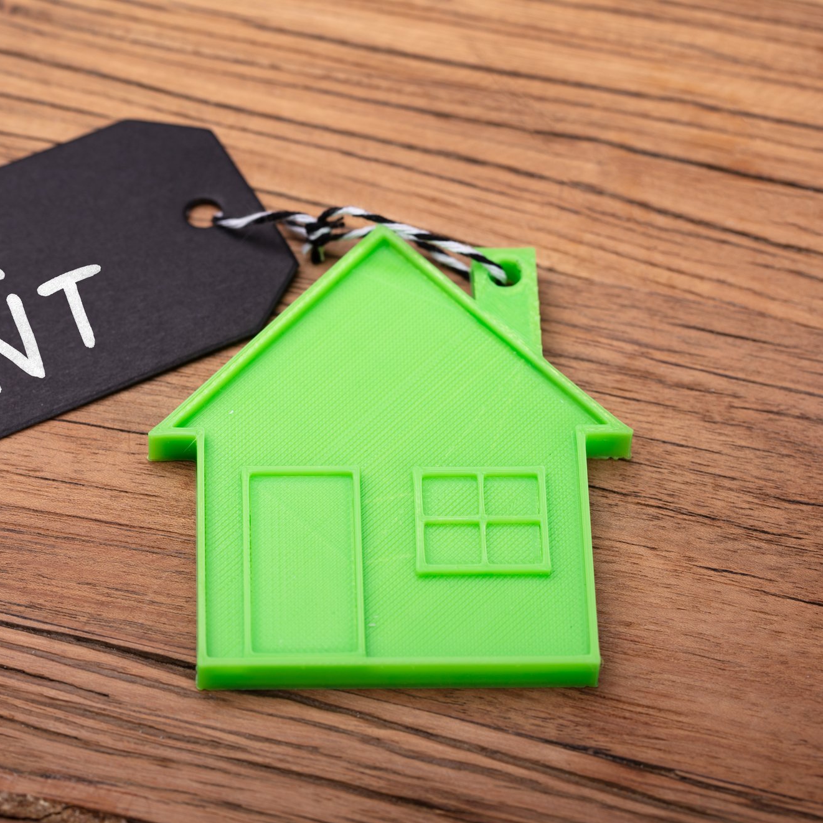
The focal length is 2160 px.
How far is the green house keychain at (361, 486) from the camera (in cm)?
22.6
